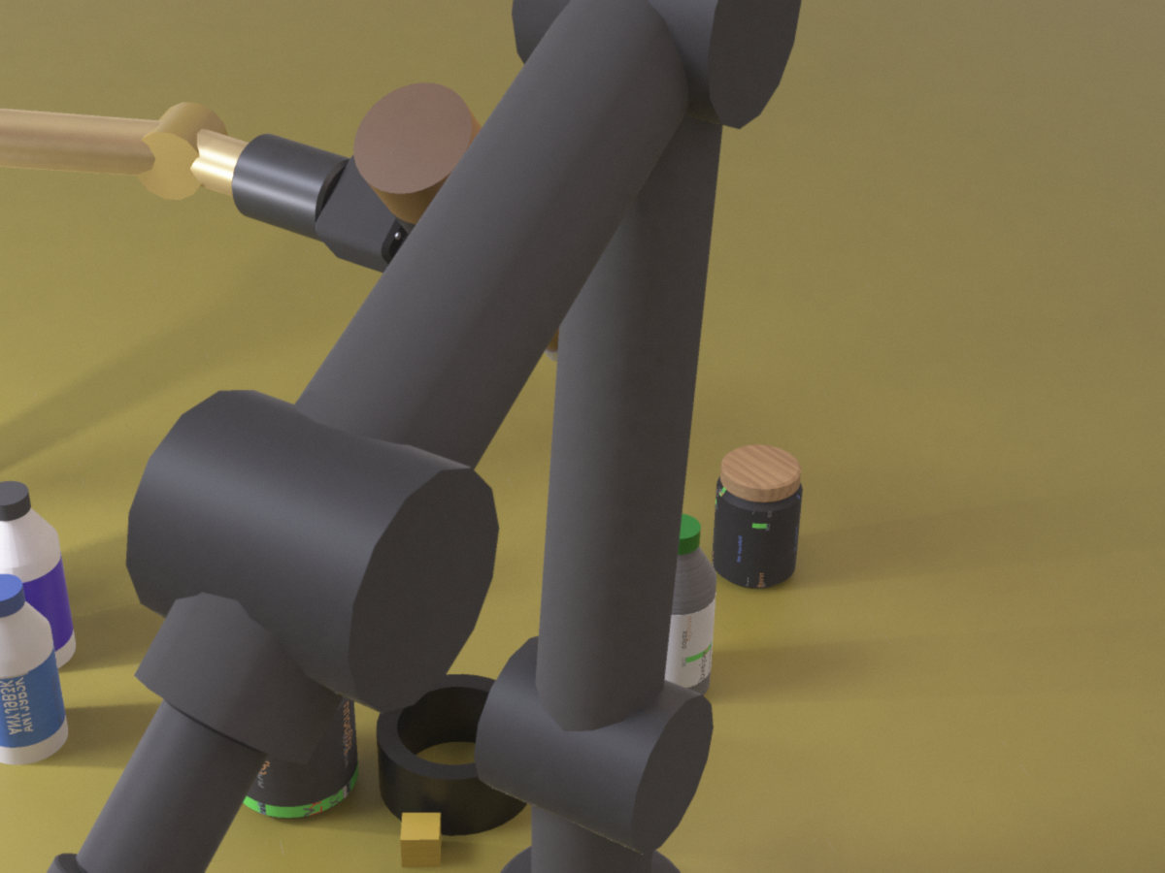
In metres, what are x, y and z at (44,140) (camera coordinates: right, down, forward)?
(-0.375, -0.207, 1.314)

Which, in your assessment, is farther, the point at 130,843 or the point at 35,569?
the point at 35,569

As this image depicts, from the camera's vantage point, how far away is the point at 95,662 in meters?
1.338

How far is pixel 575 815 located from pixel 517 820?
20.8cm

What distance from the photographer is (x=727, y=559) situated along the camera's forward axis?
141.1cm

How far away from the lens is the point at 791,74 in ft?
7.586

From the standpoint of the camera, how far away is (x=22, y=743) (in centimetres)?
123.7

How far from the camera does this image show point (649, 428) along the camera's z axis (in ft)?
2.997

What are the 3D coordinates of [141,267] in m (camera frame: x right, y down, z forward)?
(-0.434, -0.167, 1.853)

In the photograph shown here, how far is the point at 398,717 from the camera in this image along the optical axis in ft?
4.000

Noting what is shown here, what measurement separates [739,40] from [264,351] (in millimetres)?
969

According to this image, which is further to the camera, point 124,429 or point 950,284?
point 950,284

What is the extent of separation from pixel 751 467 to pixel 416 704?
1.044 feet

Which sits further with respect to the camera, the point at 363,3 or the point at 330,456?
the point at 363,3

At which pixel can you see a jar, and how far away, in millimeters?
[757,516], 1379 millimeters

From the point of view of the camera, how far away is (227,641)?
25.49 inches

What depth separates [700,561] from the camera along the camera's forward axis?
1.264m

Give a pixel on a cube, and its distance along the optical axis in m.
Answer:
[420, 840], 1.160 m

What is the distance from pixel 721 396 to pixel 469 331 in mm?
970
